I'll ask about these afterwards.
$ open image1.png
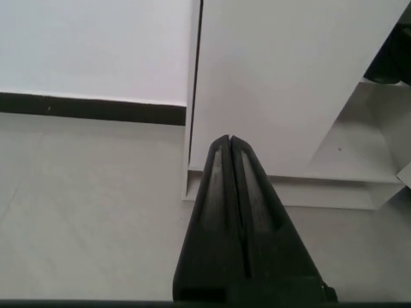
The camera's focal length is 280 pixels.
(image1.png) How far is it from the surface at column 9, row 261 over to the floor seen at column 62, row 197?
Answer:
17.7 centimeters
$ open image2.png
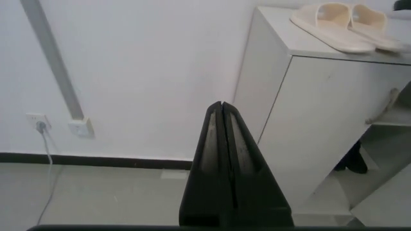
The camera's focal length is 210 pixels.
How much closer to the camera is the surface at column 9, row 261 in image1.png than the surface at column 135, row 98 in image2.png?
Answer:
19.8 centimeters
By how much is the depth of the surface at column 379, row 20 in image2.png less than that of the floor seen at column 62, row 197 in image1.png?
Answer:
23.4 centimeters
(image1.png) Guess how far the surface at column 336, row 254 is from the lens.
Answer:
70.0 centimeters
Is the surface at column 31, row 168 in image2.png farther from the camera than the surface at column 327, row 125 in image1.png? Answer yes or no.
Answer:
yes
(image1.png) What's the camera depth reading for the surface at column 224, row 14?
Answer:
37.2 centimeters
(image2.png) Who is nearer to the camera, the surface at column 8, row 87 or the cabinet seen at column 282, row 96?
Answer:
the cabinet seen at column 282, row 96
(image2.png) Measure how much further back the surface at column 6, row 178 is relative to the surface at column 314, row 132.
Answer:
41.9 centimeters
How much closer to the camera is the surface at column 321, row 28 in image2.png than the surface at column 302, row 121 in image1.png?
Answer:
9.1 centimeters
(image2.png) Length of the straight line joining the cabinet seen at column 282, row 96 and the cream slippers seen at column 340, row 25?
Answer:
21.2 centimeters
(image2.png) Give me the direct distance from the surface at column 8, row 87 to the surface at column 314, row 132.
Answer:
101.1 centimeters
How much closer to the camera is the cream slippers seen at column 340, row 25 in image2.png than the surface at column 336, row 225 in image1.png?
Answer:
30.0 centimeters
